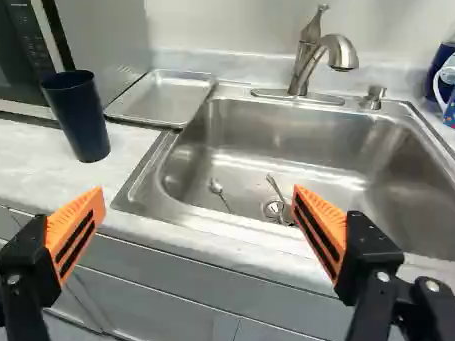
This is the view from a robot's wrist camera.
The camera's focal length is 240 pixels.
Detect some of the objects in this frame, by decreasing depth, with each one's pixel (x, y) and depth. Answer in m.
metal tray: [162, 98]; 0.709 m
metal spoon: [214, 186]; 0.700 m
metal faucet: [312, 45]; 0.602 m
dark blue cup: [72, 97]; 0.398 m

